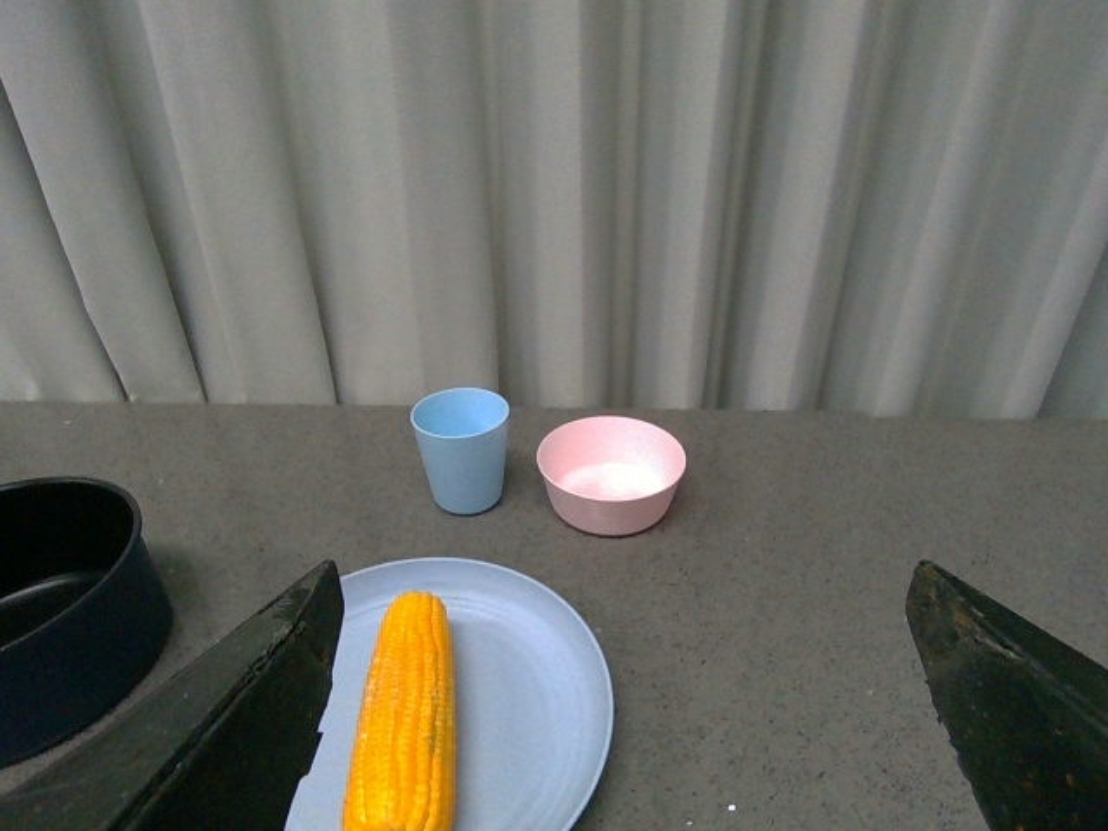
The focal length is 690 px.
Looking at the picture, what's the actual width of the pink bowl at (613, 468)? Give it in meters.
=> 0.114 meters
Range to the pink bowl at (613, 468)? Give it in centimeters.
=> 61.3 centimeters
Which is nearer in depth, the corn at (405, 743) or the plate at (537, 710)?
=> The corn
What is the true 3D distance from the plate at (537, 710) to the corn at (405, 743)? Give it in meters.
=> 0.090 meters
